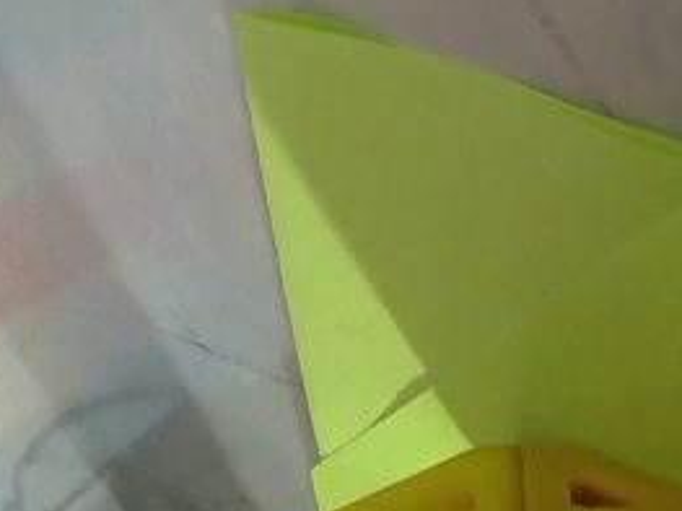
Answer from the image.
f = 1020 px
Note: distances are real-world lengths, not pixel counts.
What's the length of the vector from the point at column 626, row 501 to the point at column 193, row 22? approximately 2.5 inches
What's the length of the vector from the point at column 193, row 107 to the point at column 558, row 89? approximately 2.1 inches
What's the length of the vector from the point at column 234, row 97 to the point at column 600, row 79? approximately 1.9 inches
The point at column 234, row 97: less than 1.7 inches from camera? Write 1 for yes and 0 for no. 0
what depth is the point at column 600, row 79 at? approximately 2.6 inches
